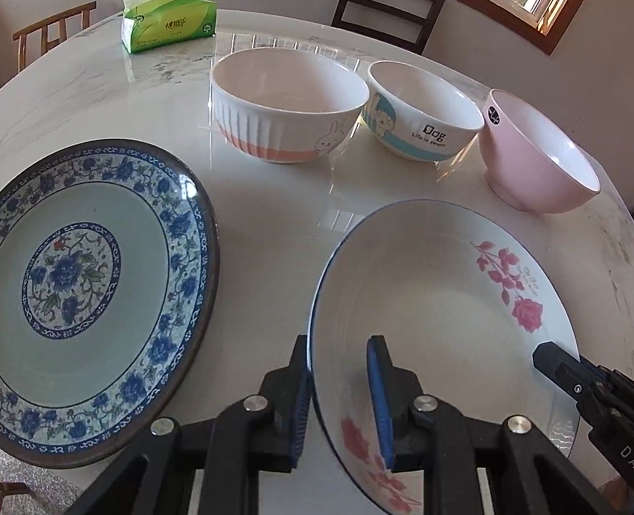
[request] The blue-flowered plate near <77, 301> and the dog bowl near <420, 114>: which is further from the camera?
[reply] The dog bowl.
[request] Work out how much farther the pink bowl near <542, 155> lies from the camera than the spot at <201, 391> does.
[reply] I'd say 2.2 inches.
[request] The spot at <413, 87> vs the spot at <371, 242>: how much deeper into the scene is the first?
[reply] 5.0 inches farther.
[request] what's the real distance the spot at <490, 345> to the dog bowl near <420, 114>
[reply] I'd say 6.6 inches.
